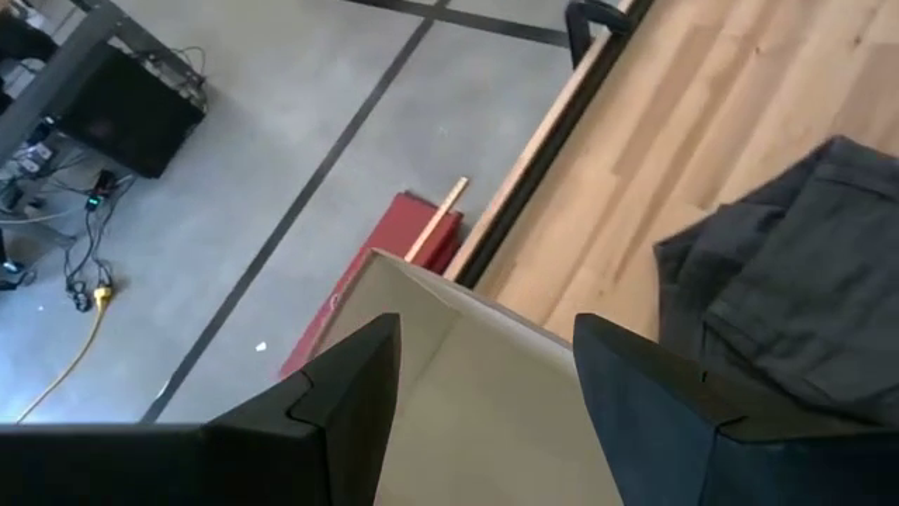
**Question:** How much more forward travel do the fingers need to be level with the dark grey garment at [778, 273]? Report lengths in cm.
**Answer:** About 25.7 centimeters, forward only.

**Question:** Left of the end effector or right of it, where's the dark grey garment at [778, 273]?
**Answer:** From what I can see, right.

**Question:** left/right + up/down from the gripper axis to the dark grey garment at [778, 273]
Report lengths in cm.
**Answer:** It's 26.4 centimeters to the right and 8.7 centimeters down.

